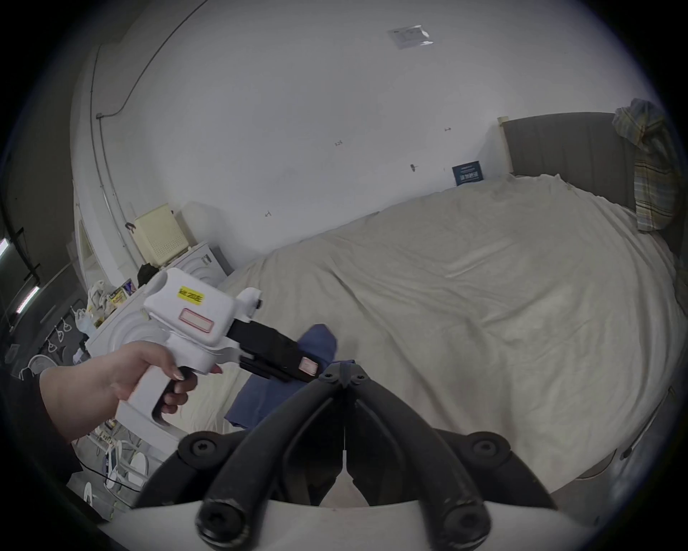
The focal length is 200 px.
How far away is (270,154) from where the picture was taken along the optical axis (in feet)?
3.559

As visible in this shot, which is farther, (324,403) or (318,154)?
(318,154)

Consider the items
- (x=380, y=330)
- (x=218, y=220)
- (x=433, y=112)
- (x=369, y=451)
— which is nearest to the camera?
(x=369, y=451)

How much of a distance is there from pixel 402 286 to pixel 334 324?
6.59 inches

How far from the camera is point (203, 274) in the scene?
1303mm

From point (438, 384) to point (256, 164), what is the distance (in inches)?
56.73

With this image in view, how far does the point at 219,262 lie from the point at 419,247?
1715mm

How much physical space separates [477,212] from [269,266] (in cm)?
98.0

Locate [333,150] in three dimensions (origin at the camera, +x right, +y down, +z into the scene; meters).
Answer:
(-0.057, -0.711, 1.023)

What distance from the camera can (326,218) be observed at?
1251 millimetres

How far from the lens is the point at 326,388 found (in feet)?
0.270

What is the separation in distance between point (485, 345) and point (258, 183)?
142.9 centimetres

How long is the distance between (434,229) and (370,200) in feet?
2.068

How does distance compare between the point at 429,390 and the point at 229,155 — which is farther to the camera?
the point at 229,155

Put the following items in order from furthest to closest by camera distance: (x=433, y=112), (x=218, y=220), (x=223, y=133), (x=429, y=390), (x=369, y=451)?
(x=218, y=220) > (x=223, y=133) > (x=433, y=112) > (x=429, y=390) > (x=369, y=451)

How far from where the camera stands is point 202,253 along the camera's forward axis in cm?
133.5

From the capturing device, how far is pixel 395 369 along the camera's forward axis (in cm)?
27.7

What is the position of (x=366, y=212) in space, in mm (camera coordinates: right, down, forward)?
(134, -381, 1182)

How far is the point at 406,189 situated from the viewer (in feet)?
3.487

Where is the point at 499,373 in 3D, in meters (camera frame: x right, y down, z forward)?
(0.200, 0.125, 0.192)

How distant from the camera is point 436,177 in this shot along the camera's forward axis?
0.988 meters

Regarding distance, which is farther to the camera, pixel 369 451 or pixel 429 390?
pixel 429 390

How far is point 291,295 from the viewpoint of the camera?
624mm
